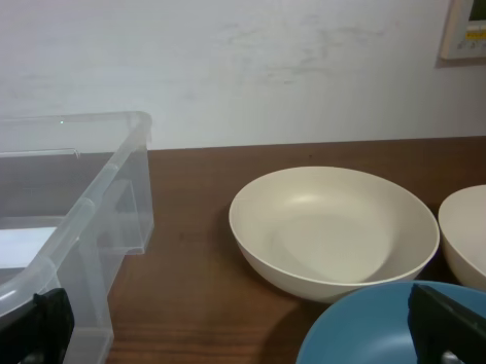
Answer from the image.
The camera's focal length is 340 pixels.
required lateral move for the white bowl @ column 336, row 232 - Right
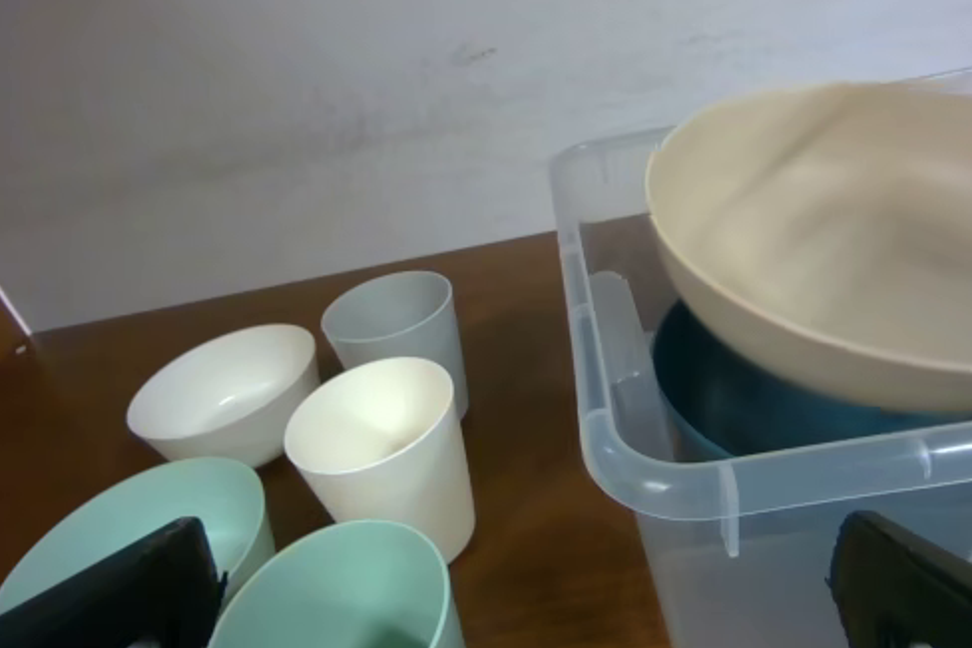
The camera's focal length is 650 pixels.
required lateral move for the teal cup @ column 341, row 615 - Left
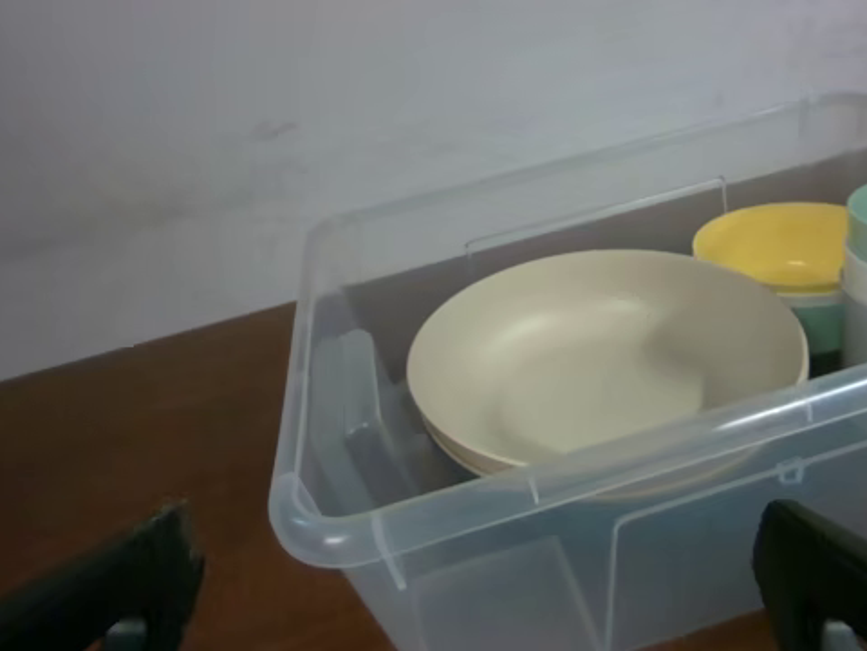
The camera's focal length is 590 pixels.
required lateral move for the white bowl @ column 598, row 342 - Right
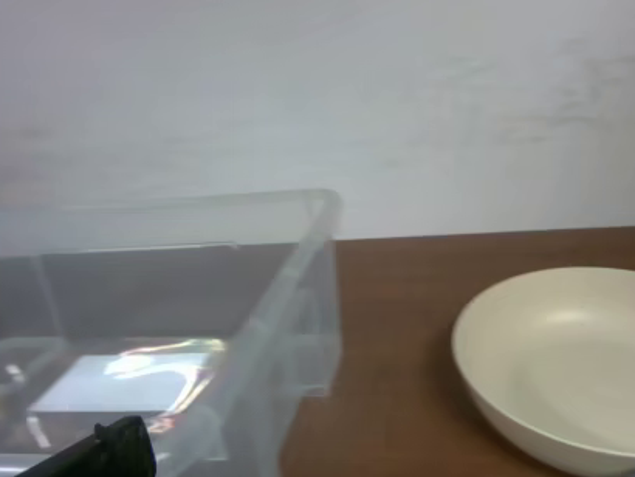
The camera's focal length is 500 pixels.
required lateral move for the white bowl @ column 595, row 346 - Right
